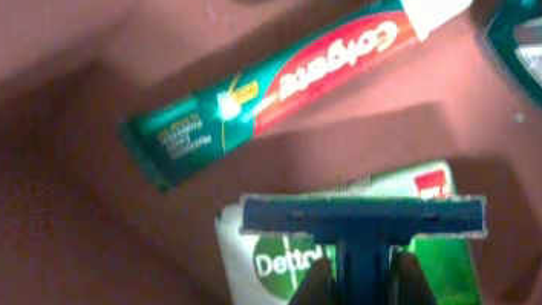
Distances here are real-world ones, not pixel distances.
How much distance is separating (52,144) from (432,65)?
163 mm

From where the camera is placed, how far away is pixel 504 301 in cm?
19.7

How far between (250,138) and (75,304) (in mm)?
81

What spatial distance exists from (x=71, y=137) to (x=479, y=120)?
17.0 cm

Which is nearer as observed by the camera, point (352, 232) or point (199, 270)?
point (352, 232)

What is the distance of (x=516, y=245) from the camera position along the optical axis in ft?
0.633

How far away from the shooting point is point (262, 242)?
7.21 inches

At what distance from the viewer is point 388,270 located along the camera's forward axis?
84 millimetres

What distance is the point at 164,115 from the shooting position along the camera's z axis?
20.2 cm

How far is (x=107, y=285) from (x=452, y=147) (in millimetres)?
138

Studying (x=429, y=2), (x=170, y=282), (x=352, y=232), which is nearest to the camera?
(x=352, y=232)

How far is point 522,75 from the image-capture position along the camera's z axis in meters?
0.154

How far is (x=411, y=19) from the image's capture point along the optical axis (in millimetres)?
167

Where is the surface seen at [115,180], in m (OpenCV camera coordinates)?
(-0.064, 0.011, 0.223)

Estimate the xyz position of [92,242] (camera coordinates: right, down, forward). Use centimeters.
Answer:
(-6.6, 3.4, 20.4)

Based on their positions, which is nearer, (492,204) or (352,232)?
(352,232)

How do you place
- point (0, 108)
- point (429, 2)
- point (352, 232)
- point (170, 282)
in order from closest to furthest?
point (352, 232), point (429, 2), point (0, 108), point (170, 282)

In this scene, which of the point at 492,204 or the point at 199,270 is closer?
the point at 492,204

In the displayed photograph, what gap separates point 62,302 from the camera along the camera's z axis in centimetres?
17.3

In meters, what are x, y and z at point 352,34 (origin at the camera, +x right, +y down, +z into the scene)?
(0.029, -0.042, 0.172)

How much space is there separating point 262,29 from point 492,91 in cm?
9.5

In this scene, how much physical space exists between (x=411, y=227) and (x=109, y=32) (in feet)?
0.527

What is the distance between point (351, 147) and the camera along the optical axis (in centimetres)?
20.0
